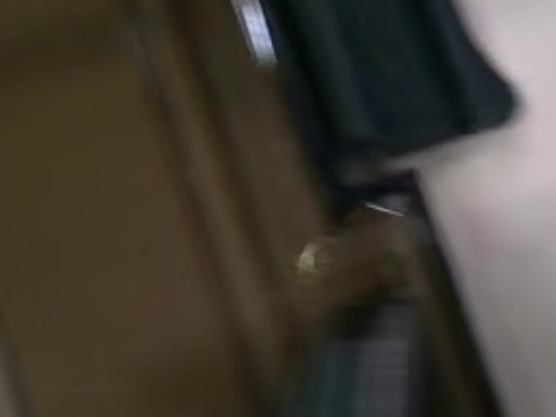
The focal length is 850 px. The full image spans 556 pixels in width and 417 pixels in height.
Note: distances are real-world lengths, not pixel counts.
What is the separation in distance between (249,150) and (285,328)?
0.026 metres

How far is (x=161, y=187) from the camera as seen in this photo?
11.3cm

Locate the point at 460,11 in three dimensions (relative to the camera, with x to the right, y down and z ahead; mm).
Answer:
(23, -24, 103)

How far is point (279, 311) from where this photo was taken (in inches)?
4.04

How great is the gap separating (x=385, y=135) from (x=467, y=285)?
0.96 inches

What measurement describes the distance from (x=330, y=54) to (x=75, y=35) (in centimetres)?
3.8

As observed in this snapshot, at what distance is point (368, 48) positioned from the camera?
102 mm

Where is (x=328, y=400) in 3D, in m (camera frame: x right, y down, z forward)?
(0.004, 0.016, 0.071)

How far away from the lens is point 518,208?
11.3cm

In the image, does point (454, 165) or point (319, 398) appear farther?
point (454, 165)

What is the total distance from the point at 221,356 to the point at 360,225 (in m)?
0.024

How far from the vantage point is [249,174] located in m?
0.113

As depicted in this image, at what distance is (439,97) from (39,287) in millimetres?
54

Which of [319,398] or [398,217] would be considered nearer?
[319,398]

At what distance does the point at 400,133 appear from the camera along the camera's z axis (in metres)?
0.099

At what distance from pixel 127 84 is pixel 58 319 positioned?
0.032 m

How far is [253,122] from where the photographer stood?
115 millimetres

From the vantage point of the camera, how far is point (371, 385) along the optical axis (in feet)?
0.238

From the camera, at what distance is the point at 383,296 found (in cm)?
9.1

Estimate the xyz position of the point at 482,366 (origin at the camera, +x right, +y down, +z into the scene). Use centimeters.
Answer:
(2.6, 2.0, 10.3)
